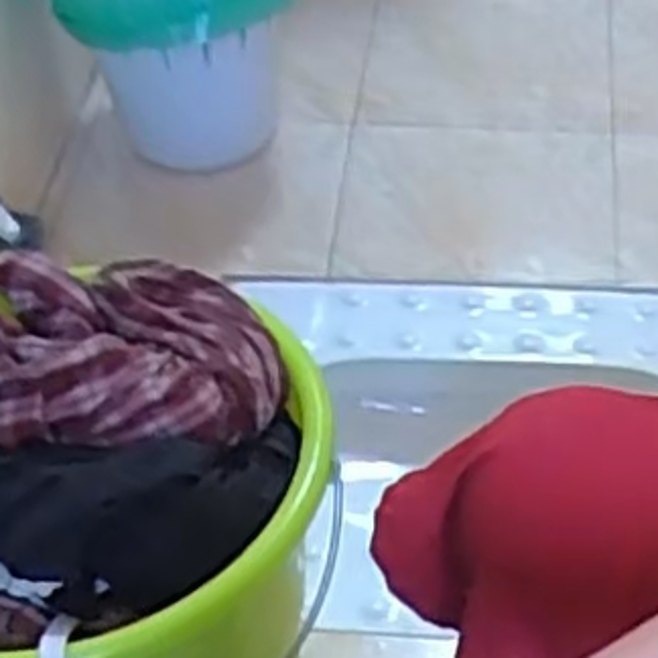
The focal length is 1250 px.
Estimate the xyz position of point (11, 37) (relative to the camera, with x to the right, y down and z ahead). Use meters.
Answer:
(-0.300, -0.274, 1.275)

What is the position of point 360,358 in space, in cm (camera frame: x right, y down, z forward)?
(3.1, 2.9, 122.1)

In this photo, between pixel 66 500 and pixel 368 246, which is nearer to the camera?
pixel 66 500

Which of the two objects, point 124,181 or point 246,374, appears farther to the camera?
point 124,181

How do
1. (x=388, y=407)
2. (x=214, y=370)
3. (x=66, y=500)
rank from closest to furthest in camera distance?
(x=66, y=500) < (x=214, y=370) < (x=388, y=407)

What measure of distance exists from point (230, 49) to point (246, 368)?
0.58 meters

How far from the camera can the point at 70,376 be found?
2.272 ft

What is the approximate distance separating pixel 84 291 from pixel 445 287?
0.56m

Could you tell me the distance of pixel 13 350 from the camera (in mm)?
697

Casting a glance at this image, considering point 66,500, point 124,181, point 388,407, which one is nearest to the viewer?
point 66,500

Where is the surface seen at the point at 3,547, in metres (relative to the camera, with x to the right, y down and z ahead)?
(-0.167, 0.113, 0.655)

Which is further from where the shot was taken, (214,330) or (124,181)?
(124,181)

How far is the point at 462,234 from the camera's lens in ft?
4.27

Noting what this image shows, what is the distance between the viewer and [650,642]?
0.33 metres

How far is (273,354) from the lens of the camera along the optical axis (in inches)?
29.73

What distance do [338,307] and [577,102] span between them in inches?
16.00

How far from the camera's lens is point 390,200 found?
4.417 feet

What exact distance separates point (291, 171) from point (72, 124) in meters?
0.23

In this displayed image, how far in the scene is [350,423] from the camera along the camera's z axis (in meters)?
1.26

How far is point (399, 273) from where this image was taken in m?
1.28

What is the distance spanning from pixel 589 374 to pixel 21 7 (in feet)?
2.11

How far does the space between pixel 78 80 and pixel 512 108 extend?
1.522 feet

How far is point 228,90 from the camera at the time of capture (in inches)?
51.12
